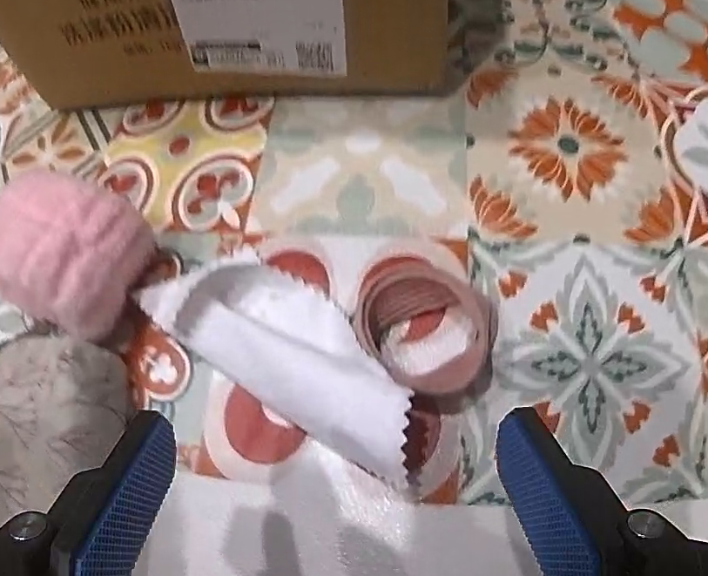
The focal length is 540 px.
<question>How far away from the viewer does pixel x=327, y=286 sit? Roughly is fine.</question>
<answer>I'd estimate 8 in.</answer>
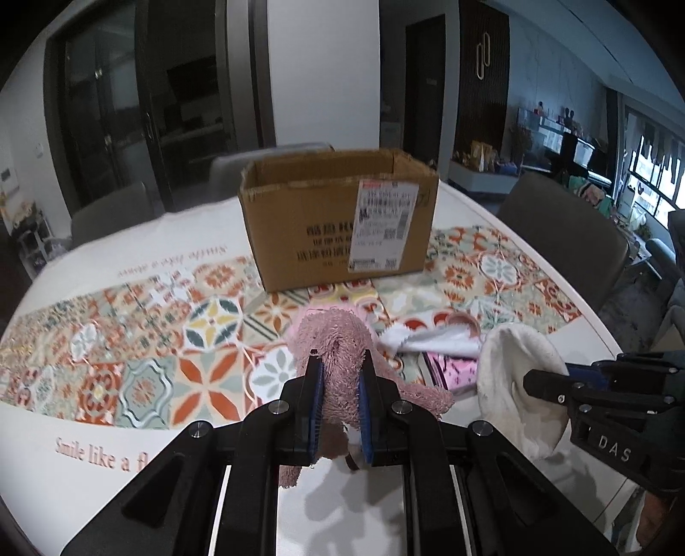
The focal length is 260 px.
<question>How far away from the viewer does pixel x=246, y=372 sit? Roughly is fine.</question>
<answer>I'd estimate 10 in.</answer>
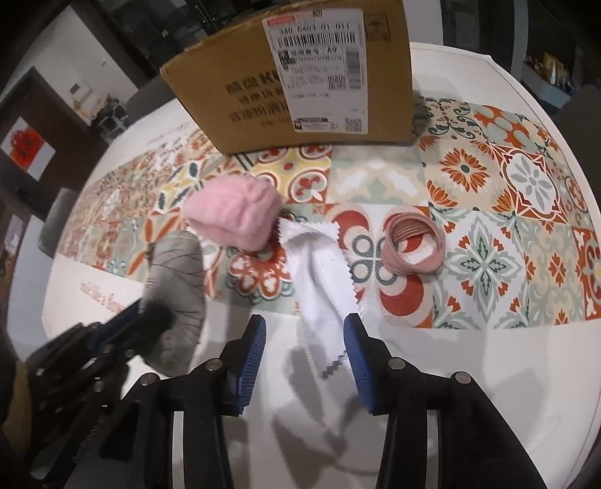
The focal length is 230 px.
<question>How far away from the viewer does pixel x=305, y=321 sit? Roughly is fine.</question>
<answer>I'd estimate 6 in.</answer>
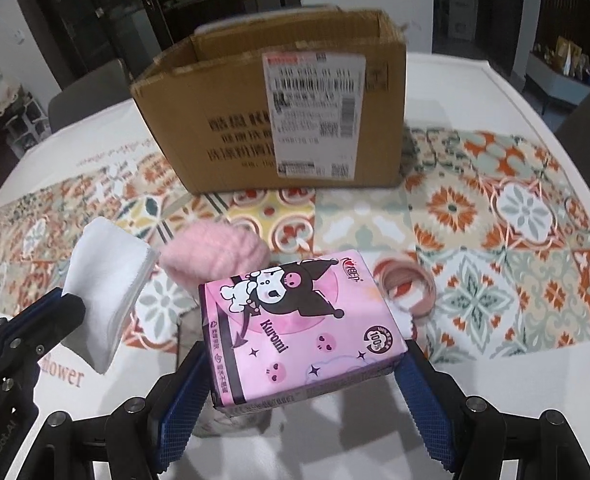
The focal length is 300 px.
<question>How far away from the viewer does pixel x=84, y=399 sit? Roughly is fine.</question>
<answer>I'd estimate 8 in.</answer>
